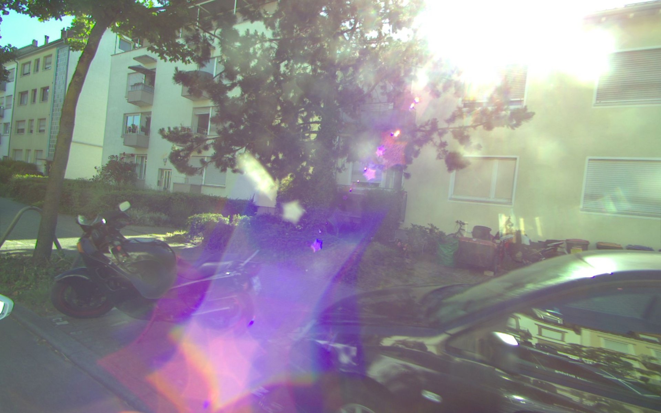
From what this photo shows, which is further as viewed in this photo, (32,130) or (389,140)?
(32,130)

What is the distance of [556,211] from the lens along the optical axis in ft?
35.8

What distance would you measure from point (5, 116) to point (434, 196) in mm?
46086

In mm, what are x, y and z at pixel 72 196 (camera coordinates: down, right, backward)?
(-684, -9545, -12482)

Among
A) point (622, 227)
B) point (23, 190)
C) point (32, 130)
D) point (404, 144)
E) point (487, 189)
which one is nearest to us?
point (404, 144)

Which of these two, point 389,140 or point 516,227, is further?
point 516,227

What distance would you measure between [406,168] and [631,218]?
662 centimetres

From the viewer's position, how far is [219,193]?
1907 cm

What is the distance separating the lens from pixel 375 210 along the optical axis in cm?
1203

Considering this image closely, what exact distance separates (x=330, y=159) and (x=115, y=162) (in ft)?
64.8

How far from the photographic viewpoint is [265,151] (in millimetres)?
9332

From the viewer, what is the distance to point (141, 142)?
22.4 meters

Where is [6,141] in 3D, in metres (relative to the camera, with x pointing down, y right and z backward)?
(-7.51, -34.25, -35.69)

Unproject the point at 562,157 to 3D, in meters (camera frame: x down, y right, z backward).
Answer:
(-1.80, 7.37, -10.86)

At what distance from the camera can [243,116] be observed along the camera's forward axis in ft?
21.8

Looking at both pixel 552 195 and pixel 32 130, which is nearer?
pixel 552 195

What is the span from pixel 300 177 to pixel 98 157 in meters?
29.4

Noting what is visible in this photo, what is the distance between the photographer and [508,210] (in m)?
11.6

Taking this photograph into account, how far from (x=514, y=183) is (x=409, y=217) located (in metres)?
3.82

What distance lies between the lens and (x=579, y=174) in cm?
1062

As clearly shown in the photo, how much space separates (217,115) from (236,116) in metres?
0.48

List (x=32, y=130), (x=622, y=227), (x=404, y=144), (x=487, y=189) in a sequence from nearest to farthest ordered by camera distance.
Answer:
(x=404, y=144), (x=622, y=227), (x=487, y=189), (x=32, y=130)

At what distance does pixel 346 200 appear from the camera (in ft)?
44.5
